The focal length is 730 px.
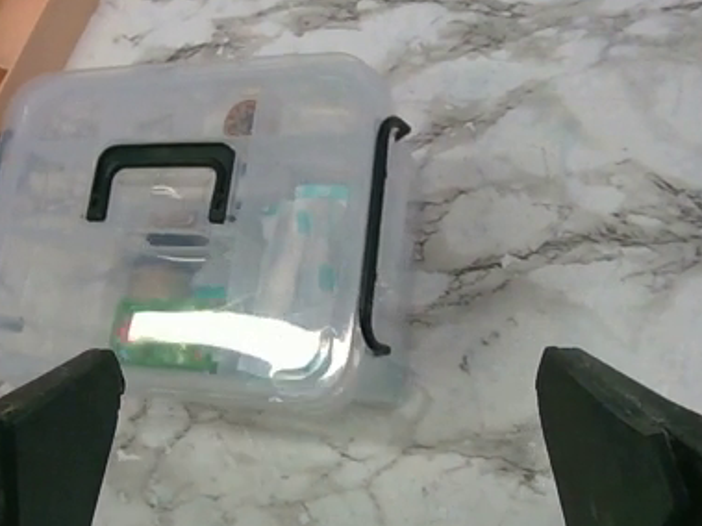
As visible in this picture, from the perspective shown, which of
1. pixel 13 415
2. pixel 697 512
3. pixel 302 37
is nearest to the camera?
pixel 697 512

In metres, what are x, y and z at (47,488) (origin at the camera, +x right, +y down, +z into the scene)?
(-0.047, 0.035, 0.113)

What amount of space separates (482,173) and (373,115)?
0.13 meters

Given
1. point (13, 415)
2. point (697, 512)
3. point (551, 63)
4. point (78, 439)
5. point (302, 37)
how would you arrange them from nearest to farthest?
point (697, 512)
point (13, 415)
point (78, 439)
point (551, 63)
point (302, 37)

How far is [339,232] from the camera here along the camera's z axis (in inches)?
12.81

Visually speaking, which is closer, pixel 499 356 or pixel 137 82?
pixel 137 82

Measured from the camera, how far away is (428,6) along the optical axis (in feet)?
1.60

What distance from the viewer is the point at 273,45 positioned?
518 mm

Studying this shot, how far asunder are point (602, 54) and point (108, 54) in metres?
0.36

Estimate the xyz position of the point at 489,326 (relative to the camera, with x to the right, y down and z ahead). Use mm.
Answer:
(81, 37, 424)

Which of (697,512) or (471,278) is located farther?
(471,278)

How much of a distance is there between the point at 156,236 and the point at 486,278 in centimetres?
19.2

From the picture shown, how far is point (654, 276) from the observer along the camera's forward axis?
1.322ft

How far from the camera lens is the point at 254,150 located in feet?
1.14

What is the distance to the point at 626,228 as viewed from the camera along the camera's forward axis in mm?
414

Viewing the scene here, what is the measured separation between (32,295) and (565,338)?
28.6 cm

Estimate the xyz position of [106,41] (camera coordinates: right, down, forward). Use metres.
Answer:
(-0.189, -0.171, 0.566)

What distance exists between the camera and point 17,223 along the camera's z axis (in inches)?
14.95

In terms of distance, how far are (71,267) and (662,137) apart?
33.3 centimetres

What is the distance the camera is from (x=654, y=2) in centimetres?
44.2

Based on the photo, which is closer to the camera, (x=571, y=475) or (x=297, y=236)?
(x=571, y=475)

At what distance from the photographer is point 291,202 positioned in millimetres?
335

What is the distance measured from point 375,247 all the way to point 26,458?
0.22m
